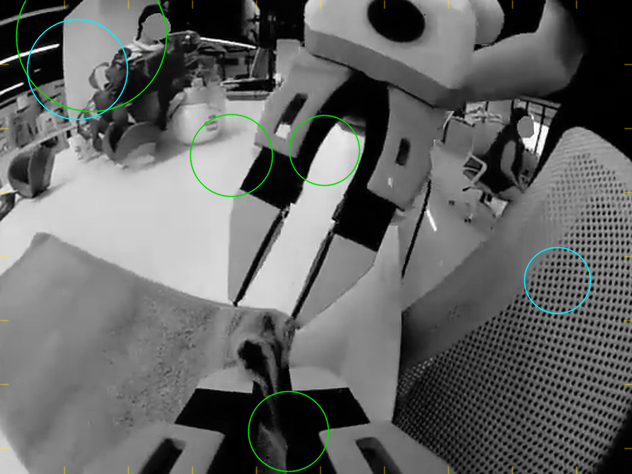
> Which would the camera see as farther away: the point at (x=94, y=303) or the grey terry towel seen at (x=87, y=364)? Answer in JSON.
{"answer": "point at (x=94, y=303)"}
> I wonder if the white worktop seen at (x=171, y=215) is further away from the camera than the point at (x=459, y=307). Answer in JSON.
{"answer": true}
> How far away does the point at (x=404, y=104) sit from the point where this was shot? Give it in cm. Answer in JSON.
{"answer_cm": 11.0}
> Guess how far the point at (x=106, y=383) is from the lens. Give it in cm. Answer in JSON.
{"answer_cm": 9.6}
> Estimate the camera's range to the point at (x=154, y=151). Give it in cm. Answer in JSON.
{"answer_cm": 42.6}
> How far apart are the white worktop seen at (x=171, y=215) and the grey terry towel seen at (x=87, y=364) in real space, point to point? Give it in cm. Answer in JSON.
{"answer_cm": 19.6}
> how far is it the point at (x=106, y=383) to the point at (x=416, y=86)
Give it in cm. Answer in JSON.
{"answer_cm": 24.1}
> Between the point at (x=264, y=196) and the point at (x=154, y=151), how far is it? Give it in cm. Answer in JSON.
{"answer_cm": 47.3}
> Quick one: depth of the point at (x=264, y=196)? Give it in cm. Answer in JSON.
{"answer_cm": 10.6}
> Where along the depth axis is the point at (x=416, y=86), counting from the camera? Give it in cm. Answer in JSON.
{"answer_cm": 10.0}
